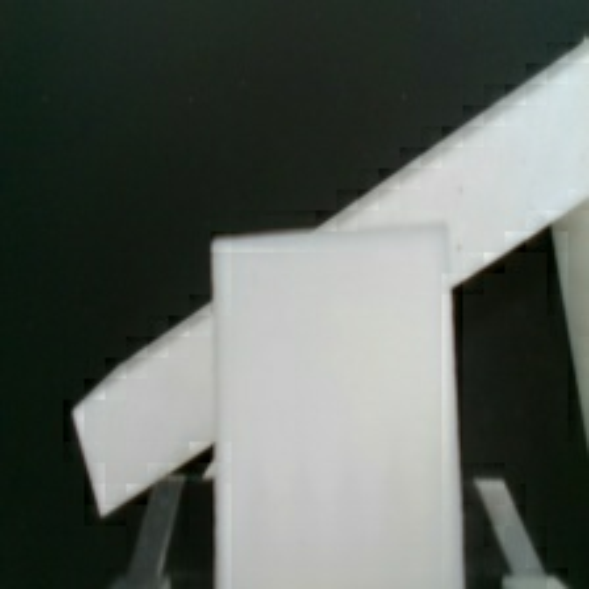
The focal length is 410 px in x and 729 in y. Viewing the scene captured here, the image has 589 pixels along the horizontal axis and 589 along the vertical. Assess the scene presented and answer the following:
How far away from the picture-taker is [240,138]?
0.478 feet

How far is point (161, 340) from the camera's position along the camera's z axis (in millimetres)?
153

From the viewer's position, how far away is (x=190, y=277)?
15.1 cm

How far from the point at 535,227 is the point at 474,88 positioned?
3.8cm

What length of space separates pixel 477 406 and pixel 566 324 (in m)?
0.034

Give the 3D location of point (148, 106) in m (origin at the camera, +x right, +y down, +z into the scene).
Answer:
(-0.053, -0.036, 0.146)

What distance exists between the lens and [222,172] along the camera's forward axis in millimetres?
147

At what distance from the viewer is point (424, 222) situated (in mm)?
116

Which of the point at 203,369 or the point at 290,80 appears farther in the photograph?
the point at 290,80

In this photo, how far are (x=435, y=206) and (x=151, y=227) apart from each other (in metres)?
0.097

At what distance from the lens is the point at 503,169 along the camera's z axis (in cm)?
11.4

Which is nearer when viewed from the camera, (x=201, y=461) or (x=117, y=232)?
(x=201, y=461)

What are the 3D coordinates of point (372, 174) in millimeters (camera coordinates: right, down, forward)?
(26, -22, 144)

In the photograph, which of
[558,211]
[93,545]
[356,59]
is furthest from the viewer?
[93,545]

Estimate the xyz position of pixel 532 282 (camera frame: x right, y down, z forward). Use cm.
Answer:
(8.1, -0.1, 14.5)

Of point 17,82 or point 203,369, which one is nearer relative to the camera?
point 203,369

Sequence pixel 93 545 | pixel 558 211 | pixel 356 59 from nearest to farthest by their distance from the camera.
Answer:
pixel 558 211 < pixel 356 59 < pixel 93 545

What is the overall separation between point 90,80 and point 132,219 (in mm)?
30

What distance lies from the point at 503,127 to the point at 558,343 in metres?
0.060

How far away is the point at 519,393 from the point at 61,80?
17.4 cm

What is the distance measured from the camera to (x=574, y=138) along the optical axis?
0.372 feet

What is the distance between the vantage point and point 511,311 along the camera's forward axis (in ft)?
0.481

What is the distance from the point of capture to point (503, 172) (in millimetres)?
114
